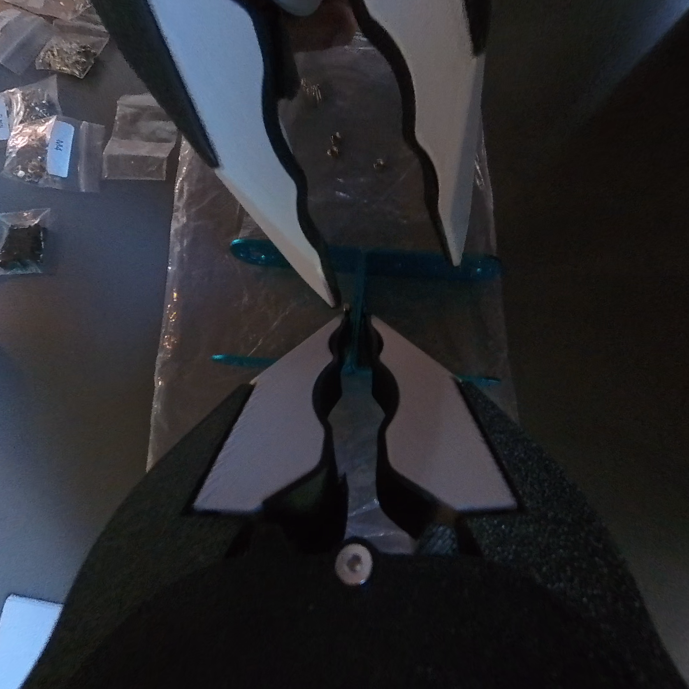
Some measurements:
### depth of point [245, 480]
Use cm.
6.9 centimetres.

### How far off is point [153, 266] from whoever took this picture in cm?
18.7 centimetres.

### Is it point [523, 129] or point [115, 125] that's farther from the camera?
Point [115, 125].

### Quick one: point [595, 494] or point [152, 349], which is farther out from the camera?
Point [152, 349].

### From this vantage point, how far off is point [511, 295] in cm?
16.3 centimetres.

